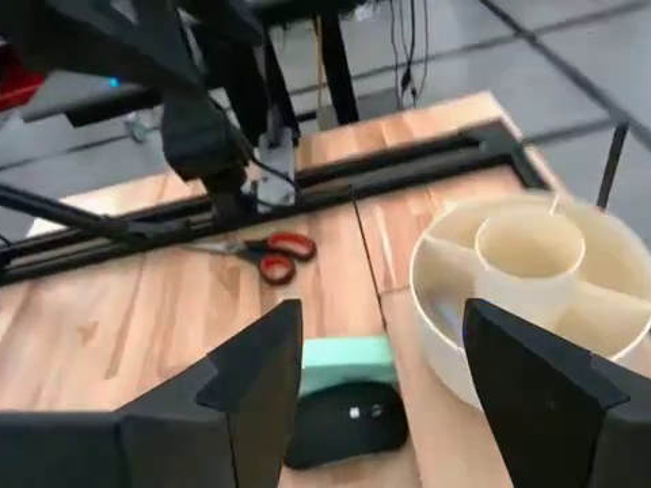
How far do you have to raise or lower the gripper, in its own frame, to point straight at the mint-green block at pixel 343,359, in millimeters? The gripper should go 167 mm down.
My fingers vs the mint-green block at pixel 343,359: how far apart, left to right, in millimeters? Approximately 12 mm to the left.
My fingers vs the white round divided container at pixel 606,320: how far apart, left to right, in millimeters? Approximately 149 mm to the right.
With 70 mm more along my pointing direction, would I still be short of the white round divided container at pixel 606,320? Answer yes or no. yes
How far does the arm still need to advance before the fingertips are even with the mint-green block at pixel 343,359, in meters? 0.220 m along the approach axis.
